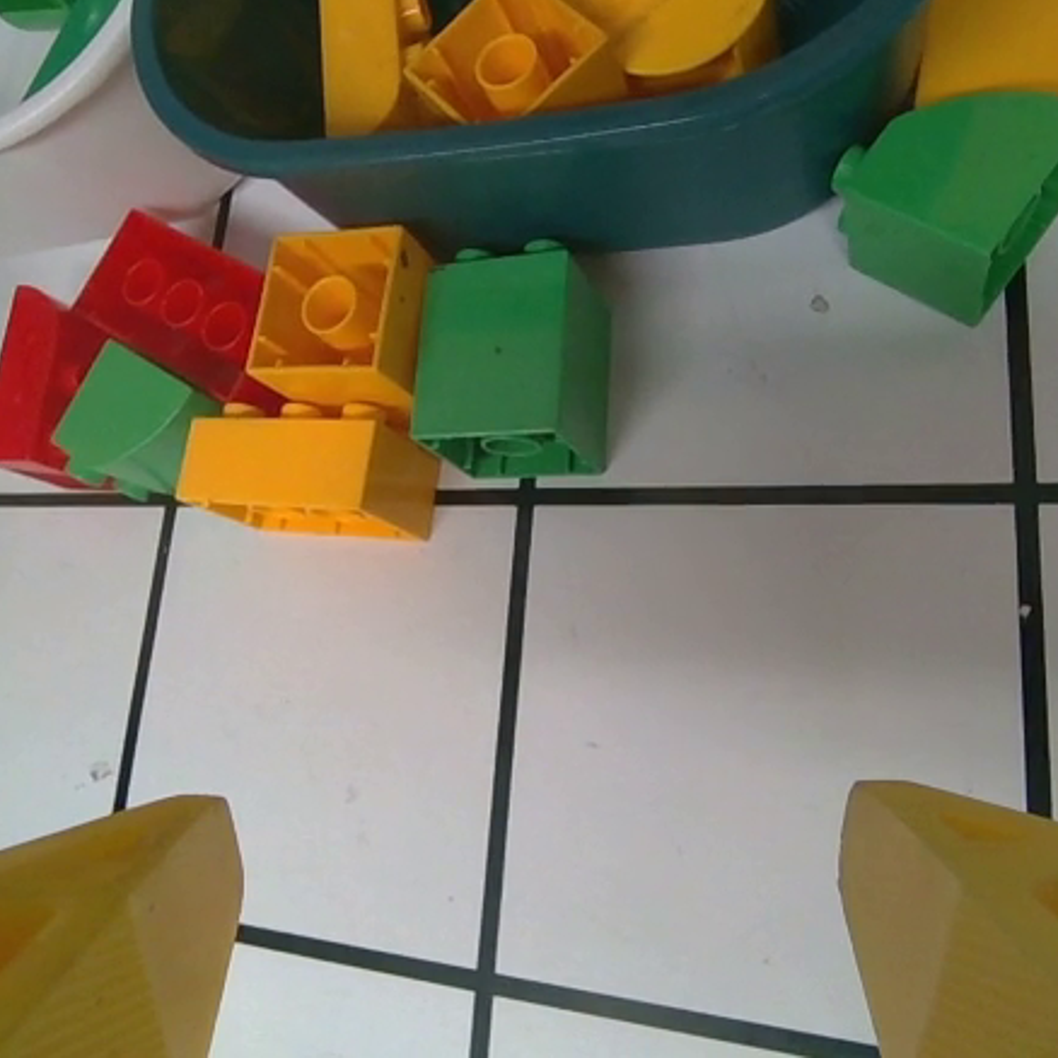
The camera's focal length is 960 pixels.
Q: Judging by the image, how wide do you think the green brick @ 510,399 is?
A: about 4.1 centimeters
